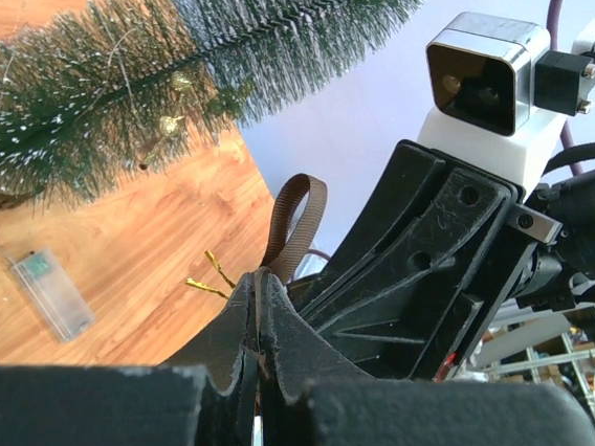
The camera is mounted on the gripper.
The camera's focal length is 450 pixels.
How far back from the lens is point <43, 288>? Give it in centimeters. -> 35.5 centimeters or so.
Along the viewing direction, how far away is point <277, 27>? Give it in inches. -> Its depth is about 10.8 inches.
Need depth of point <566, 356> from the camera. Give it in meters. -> The camera is 4.413 meters from point <566, 356>.
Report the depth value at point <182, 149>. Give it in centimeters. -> That's 31.2 centimeters.
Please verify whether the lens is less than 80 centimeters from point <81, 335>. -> yes
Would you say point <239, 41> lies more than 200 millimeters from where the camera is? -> yes
